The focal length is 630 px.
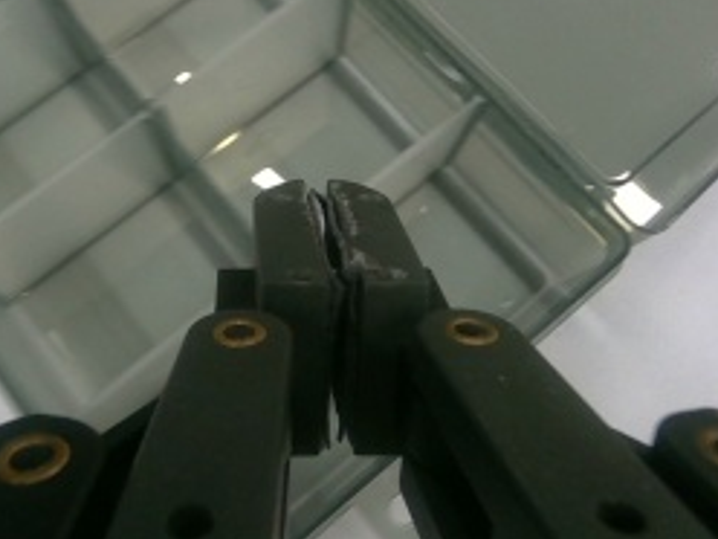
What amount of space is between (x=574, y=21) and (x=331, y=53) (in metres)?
0.079

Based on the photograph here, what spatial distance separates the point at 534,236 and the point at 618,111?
4.8cm

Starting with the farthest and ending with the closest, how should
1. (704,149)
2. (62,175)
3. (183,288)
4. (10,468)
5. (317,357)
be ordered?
(704,149) → (183,288) → (62,175) → (317,357) → (10,468)

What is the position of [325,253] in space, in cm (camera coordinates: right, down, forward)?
(-0.5, -0.2, 9.1)

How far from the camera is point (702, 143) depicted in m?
0.201

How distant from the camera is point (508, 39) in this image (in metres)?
0.203

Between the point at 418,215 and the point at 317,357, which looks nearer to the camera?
the point at 317,357

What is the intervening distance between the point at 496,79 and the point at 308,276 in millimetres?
135

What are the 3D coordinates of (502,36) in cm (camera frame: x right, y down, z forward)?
(4.4, -7.3, 20.3)

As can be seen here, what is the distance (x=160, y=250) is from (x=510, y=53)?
124 mm

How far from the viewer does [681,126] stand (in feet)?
0.660

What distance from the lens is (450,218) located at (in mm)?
188

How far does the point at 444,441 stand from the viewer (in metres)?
0.073

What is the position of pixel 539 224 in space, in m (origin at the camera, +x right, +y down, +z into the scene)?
(0.051, -0.013, 0.191)

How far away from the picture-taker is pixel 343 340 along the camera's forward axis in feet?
0.286

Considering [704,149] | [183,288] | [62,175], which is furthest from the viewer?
[704,149]

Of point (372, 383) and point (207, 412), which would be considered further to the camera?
point (372, 383)

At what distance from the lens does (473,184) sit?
19.1cm

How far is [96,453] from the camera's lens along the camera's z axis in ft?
0.193

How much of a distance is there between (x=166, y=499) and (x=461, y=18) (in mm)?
187

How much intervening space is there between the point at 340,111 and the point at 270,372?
0.137 meters

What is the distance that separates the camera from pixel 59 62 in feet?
0.576

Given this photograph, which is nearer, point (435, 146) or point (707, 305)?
point (435, 146)
